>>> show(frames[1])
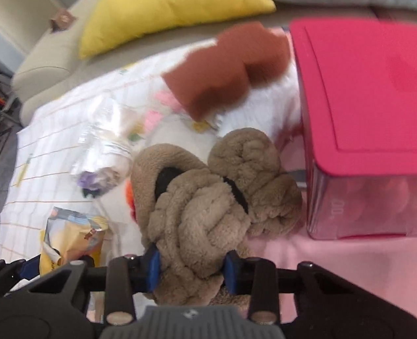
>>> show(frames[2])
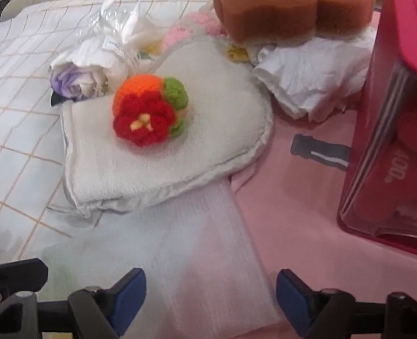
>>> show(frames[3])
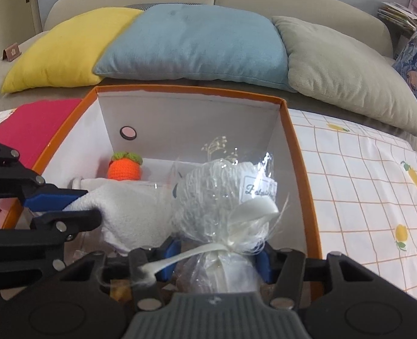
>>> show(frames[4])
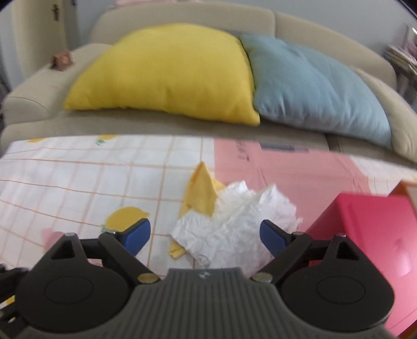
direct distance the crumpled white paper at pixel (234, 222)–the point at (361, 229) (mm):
116
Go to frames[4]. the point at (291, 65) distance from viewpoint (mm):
348
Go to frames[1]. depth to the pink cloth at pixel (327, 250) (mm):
174
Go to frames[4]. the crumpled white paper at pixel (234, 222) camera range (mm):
183
